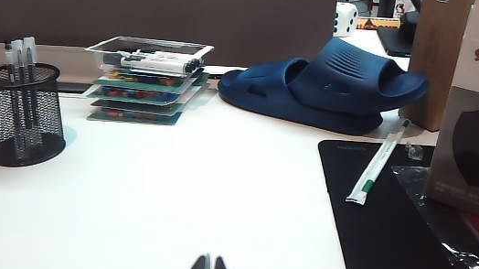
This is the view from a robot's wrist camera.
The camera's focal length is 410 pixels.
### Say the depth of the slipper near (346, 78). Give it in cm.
about 56.5 cm

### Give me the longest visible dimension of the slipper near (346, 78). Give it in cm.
about 14.0 cm

